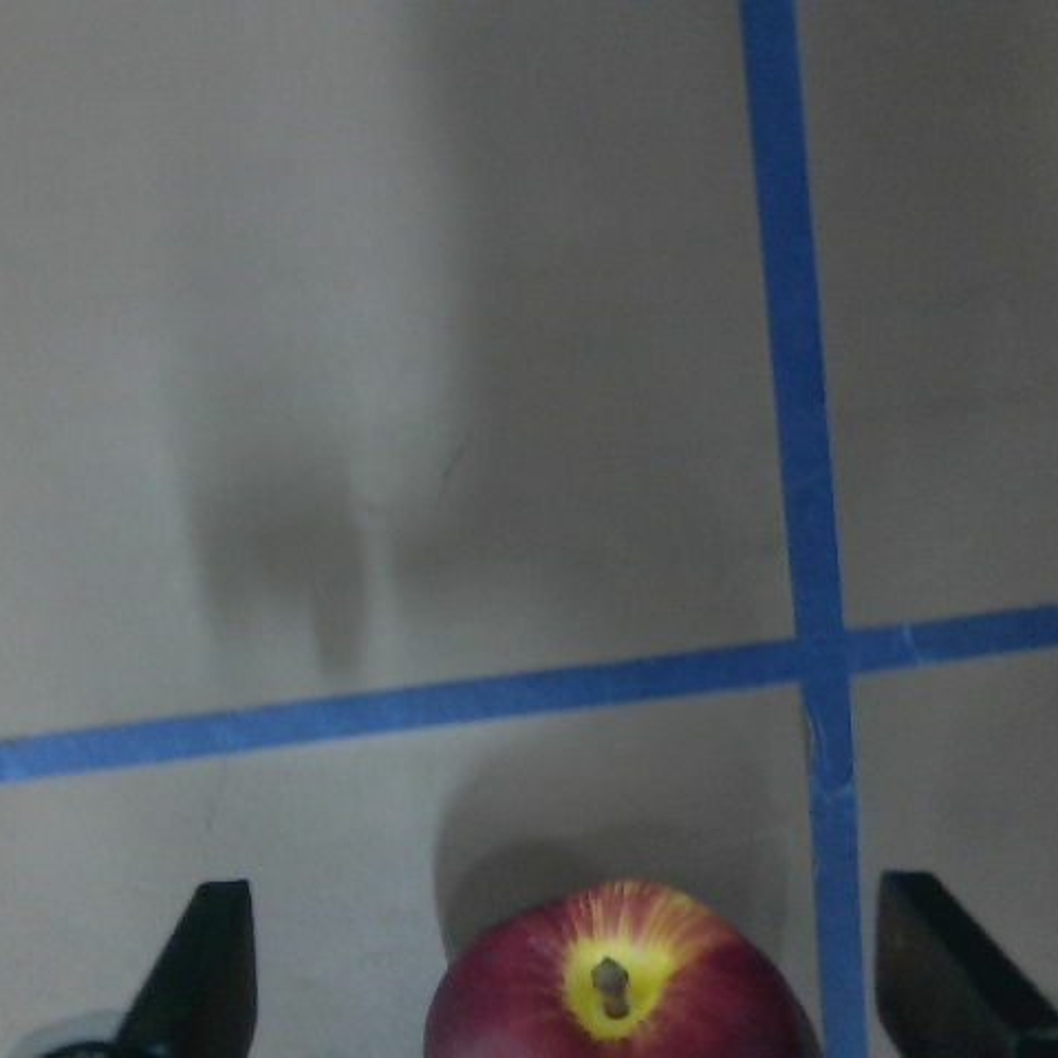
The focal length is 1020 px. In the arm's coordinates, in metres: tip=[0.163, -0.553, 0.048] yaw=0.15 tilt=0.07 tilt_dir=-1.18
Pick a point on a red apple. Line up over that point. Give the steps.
Red apple: pixel (622, 968)
Where the gripper would land: (535, 755)
Gap right in the image: about 0.013 m
Gap up in the image: about -0.026 m
Image right, in the arm's axes = (cos(yaw), sin(yaw)) = (cos(0.15), sin(0.15)) = (0.989, 0.149)
Image up, in the arm's axes = (-sin(yaw), cos(yaw)) = (-0.149, 0.989)
Move = gap right * image right + gap up * image up = 0.013 * (0.989, 0.149) + (-0.026) * (-0.149, 0.989) = (0.017, -0.024) m
New position = tip + move = (0.163, -0.553) + (0.017, -0.024) = (0.180, -0.577) m
Distance to move = sqrt(0.017^2 + (-0.024)^2) = 0.029 m
Lined up to begin with (within 0.02 m)? 0.029 >= 0.02, so no
